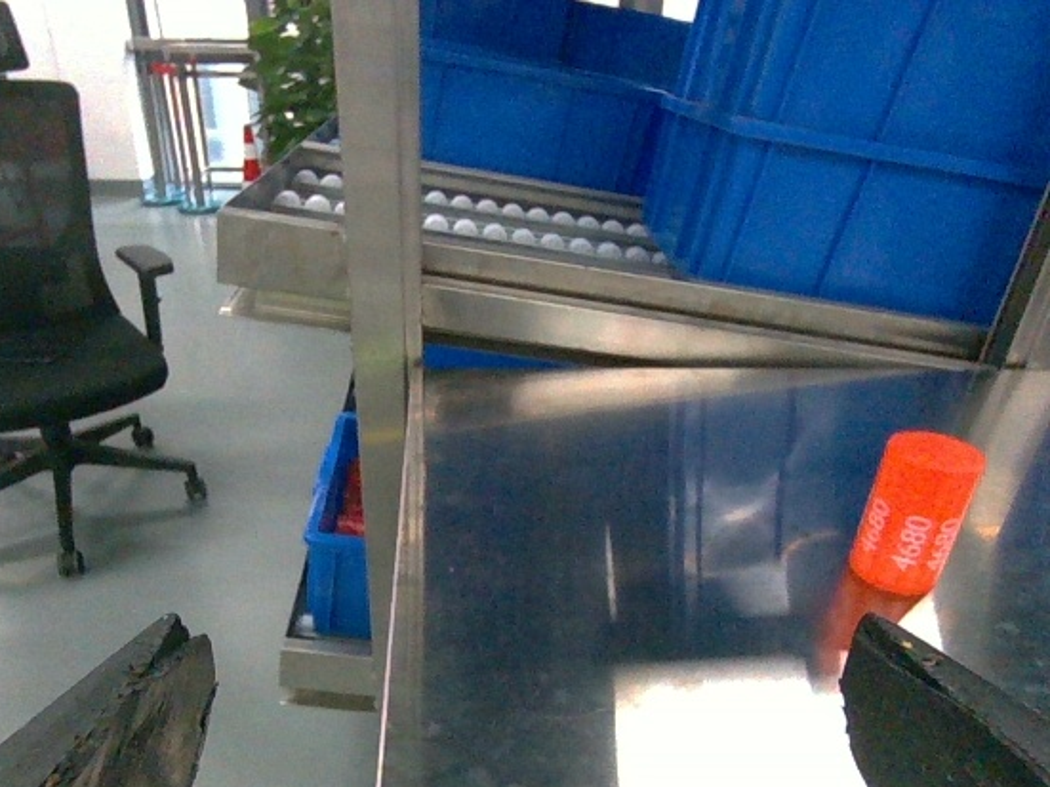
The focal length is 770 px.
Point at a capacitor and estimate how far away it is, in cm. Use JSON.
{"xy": [917, 511], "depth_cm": 41.2}
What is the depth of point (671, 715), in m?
0.354
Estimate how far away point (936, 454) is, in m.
0.409
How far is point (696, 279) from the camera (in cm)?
77.5
